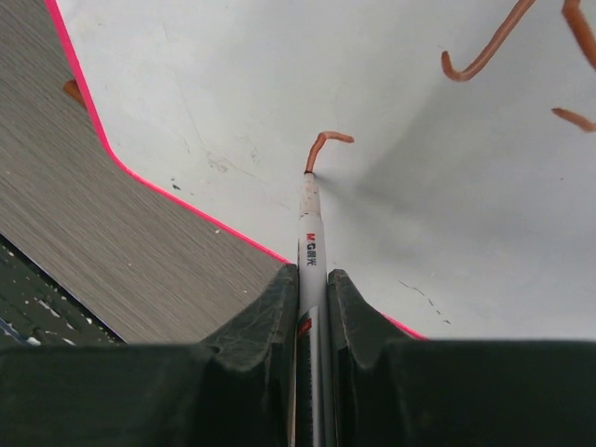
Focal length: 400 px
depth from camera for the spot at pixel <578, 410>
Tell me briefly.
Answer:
29 mm, roughly.
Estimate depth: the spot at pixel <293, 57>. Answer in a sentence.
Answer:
I'd say 134 mm.
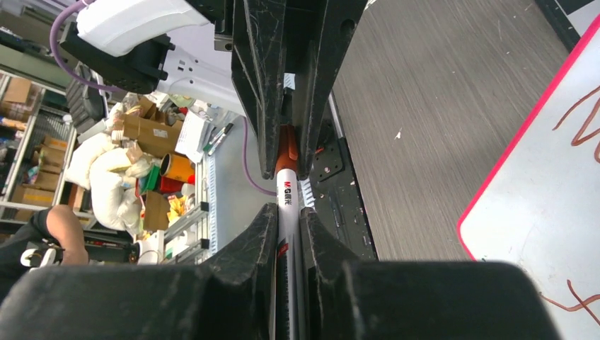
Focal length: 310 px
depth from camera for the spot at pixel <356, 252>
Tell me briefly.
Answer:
529 mm, roughly.
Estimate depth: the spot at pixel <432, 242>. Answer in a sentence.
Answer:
I'd say 441 mm.
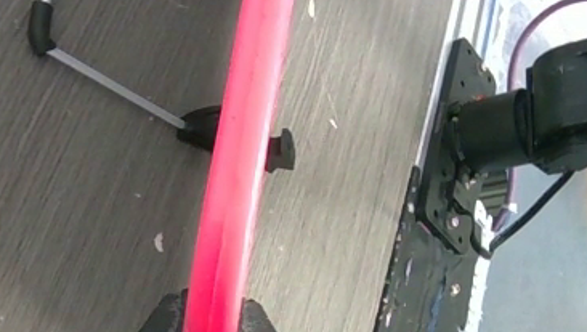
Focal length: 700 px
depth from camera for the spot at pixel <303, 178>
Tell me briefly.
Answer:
467 mm, roughly.
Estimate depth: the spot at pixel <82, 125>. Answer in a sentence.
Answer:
I'd say 342 mm.
